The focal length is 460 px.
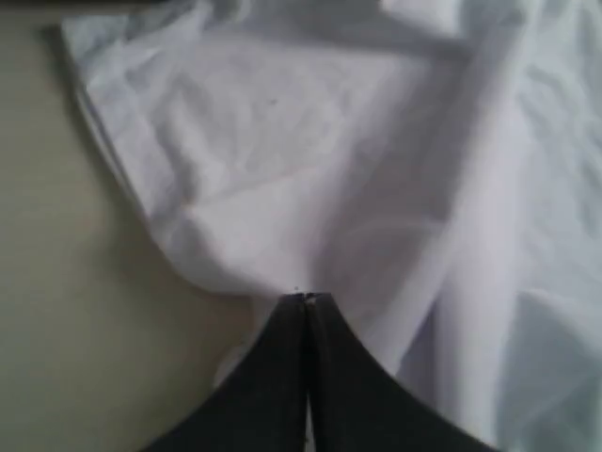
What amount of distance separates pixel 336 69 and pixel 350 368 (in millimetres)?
231

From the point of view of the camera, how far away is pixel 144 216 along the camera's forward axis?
0.743 ft

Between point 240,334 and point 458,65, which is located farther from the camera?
point 458,65

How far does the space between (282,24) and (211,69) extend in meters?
0.057

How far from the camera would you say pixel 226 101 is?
0.851ft

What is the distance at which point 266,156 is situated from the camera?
252 mm

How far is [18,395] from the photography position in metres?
0.190

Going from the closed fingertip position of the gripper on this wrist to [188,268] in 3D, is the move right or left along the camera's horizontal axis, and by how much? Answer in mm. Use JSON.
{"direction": "left", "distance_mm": 54}

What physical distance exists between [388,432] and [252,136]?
20.8 cm

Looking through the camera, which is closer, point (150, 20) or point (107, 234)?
point (107, 234)

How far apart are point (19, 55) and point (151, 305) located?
152 millimetres

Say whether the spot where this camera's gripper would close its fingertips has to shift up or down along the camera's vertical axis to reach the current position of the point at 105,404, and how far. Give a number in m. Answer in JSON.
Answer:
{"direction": "down", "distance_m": 0.051}

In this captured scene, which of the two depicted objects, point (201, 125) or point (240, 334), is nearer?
point (240, 334)

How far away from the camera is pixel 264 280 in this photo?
22.5 cm

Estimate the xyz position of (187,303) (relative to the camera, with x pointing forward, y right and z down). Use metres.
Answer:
(0.215, -0.052, 0.046)

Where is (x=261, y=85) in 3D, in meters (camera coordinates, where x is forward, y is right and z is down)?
(0.267, -0.022, -0.069)

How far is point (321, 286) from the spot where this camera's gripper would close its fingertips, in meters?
0.114

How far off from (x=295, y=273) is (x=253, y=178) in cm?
5.5

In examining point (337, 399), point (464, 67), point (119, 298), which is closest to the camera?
point (337, 399)

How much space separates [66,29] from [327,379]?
256 millimetres

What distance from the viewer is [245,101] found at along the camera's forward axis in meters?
0.262

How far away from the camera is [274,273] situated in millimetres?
229

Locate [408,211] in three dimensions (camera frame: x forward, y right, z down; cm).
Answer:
(24.5, 5.8, 0.3)

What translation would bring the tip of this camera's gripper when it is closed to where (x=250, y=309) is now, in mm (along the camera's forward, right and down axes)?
(100, -25, 18)

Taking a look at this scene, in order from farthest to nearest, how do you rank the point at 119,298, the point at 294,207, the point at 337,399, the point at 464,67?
1. the point at 464,67
2. the point at 294,207
3. the point at 119,298
4. the point at 337,399

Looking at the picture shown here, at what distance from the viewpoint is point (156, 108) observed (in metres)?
0.249

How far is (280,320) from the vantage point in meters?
0.099
